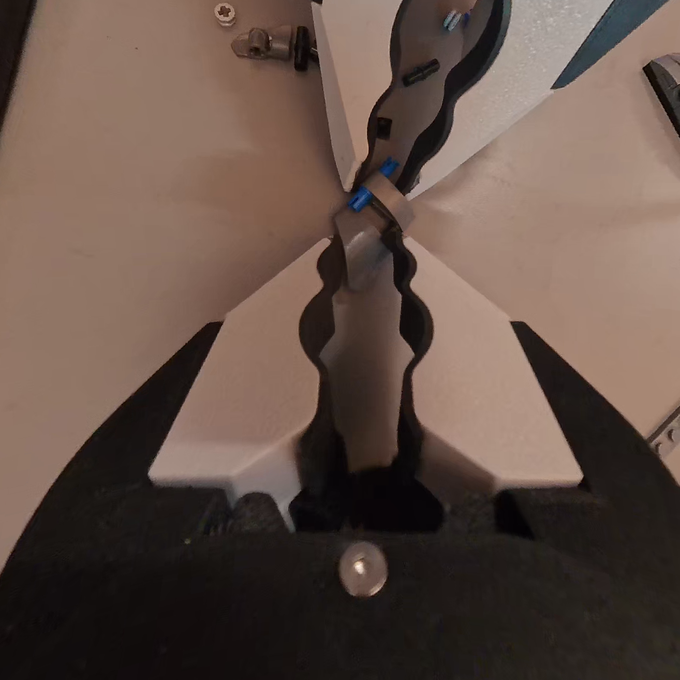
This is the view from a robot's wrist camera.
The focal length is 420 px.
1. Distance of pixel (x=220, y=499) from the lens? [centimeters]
6.6
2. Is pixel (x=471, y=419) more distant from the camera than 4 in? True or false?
False.
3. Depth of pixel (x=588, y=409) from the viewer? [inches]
2.9
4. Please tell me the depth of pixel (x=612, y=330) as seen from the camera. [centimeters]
16.5
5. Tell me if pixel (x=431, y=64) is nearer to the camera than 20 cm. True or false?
True.
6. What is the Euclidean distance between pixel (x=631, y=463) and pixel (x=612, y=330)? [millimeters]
122
